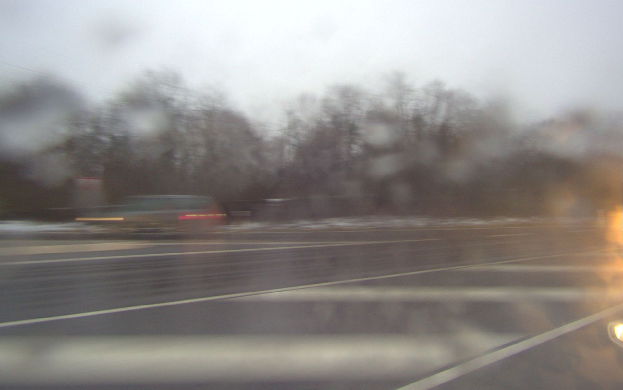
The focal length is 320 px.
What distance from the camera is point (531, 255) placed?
899 cm

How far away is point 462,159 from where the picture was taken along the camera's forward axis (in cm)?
2623

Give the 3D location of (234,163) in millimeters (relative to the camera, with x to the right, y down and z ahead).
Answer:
(-5107, -2109, 20619)

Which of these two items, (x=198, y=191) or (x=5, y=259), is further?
(x=198, y=191)

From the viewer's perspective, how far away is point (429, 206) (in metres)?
24.0

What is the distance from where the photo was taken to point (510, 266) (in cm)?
734

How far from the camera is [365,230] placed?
16.6m

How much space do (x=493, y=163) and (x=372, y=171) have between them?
1126 cm

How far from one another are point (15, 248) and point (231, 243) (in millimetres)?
5234

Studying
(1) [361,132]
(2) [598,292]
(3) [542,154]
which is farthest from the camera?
(3) [542,154]

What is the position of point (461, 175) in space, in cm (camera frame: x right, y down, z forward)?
(1158, -165, 2501)

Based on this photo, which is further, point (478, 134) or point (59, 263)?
point (478, 134)

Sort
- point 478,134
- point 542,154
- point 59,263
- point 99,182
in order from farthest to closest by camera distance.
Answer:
1. point 542,154
2. point 478,134
3. point 99,182
4. point 59,263

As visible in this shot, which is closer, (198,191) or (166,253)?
(166,253)

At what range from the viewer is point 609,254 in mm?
9430

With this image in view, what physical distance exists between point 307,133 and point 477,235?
15521mm

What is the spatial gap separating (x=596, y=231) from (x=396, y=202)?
1402 cm

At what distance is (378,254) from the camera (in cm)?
2317

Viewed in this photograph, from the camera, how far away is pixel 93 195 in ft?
55.1

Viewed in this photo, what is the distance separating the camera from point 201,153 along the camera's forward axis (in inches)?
831

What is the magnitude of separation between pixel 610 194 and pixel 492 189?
15.8 metres

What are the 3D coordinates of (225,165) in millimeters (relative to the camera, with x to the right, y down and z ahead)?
(-5690, -1944, 20662)

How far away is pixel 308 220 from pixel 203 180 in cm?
726
